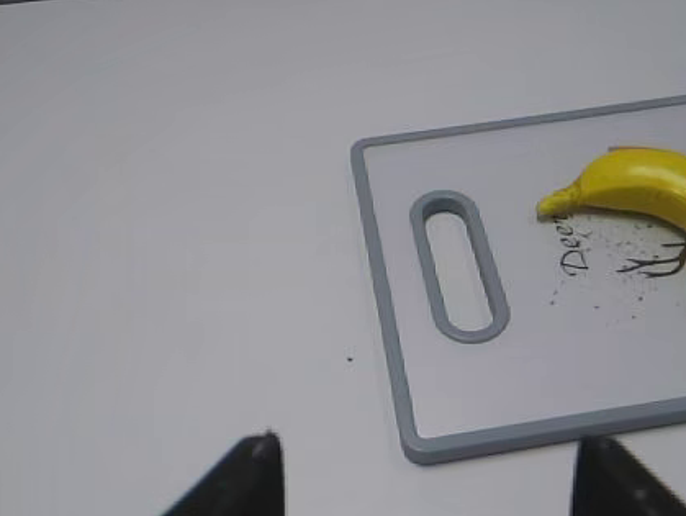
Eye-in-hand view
How do the spot at pixel x=280, y=331 and the spot at pixel x=640, y=431 compare, which is closer to the camera?
[A] the spot at pixel x=640, y=431 [B] the spot at pixel x=280, y=331
A

The spot at pixel x=636, y=502 further away than the spot at pixel x=208, y=271?
[A] Yes [B] No
B

How much distance separates the camera from the spot at pixel x=300, y=333?
[A] 21.5cm [B] 42.9cm [C] 171.5cm [D] 85.8cm
B

Could you check if the spot at pixel x=632, y=161 is closer to the camera than 23cm?
[A] No [B] Yes
A

What's the distance to the spot at pixel x=85, y=364 from the camera position?
[A] 64.7cm [B] 43.2cm
B

